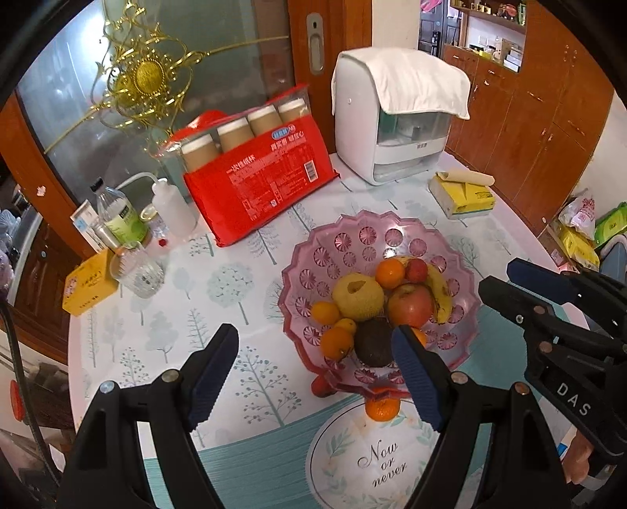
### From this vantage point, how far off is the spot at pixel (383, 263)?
About 32.3 cm.

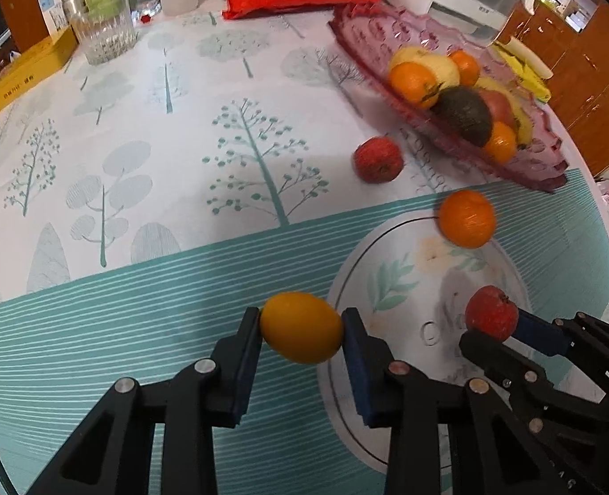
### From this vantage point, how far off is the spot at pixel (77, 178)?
About 16.4 cm.

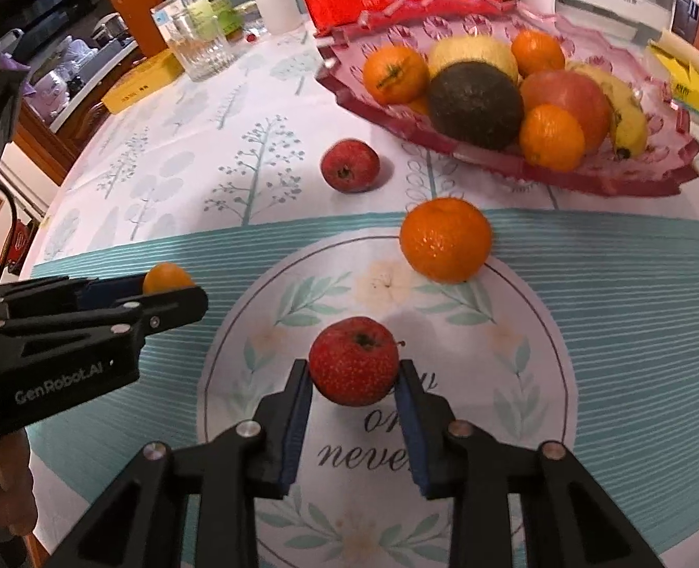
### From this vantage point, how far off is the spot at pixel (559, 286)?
About 14.8 cm.

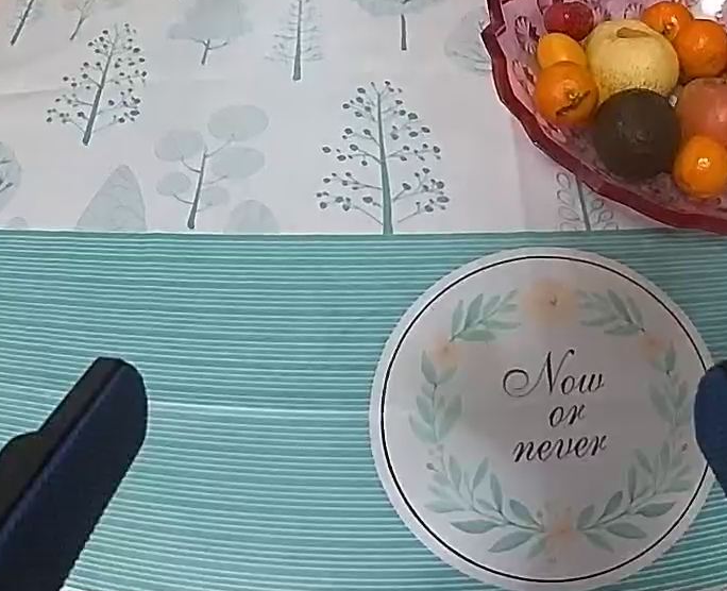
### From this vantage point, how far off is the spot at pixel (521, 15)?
About 41.3 cm.

